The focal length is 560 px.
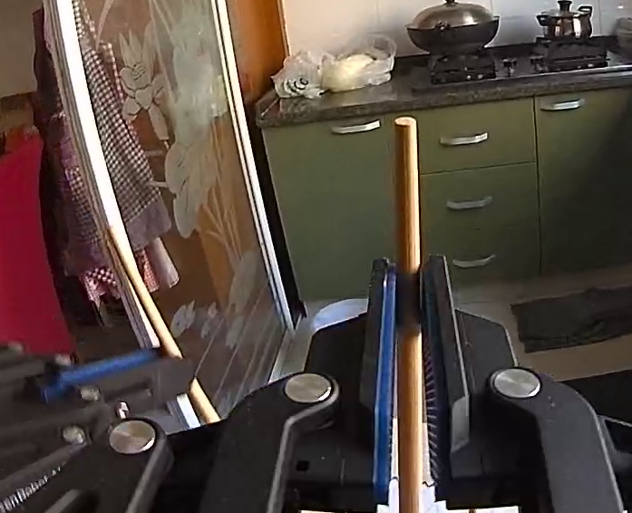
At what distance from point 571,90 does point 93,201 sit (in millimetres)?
1405

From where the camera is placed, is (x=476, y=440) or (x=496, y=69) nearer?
(x=476, y=440)

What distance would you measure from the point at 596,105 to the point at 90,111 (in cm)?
146.2

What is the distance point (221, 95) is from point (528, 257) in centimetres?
117.2

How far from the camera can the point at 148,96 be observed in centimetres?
114.9

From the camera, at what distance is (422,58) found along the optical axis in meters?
2.052

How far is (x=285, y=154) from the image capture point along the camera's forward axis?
1.823 metres

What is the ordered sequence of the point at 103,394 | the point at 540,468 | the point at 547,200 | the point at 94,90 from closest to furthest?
the point at 540,468
the point at 103,394
the point at 94,90
the point at 547,200

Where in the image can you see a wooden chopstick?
[407, 317]

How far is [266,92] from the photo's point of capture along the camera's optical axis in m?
1.949

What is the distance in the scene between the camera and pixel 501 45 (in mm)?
2001

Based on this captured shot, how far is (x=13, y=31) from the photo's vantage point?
7.841 feet

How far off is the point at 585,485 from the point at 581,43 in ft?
6.767

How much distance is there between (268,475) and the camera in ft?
0.233

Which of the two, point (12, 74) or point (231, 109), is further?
point (12, 74)

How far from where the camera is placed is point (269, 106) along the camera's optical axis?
73.00 inches

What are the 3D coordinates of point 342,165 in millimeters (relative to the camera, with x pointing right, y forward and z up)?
(85, 1810, 297)

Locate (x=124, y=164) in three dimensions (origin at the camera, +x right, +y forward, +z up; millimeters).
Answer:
(-382, 1054, 167)
